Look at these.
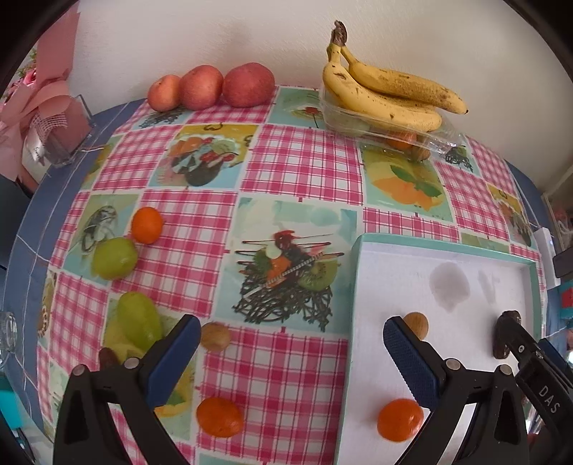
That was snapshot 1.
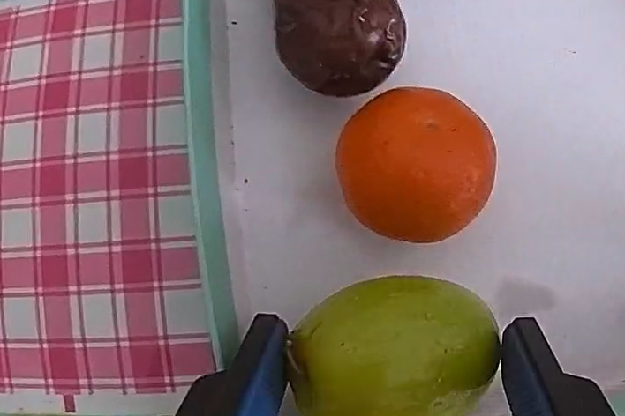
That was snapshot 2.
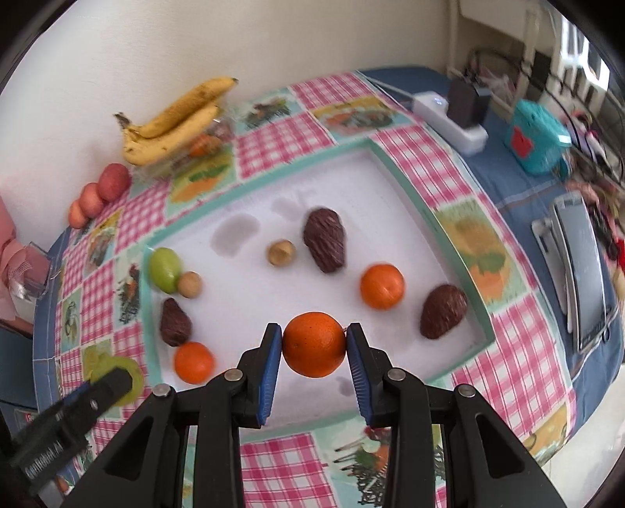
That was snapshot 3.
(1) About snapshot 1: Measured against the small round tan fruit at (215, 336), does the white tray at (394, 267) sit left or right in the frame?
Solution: Right.
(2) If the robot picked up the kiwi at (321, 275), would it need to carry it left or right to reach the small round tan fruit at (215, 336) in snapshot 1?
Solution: Left.
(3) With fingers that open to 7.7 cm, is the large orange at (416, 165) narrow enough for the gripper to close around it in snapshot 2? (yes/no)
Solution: Yes.
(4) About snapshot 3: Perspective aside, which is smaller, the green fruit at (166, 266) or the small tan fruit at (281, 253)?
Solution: The small tan fruit.
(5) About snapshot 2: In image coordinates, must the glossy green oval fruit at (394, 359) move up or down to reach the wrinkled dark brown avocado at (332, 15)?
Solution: Up.
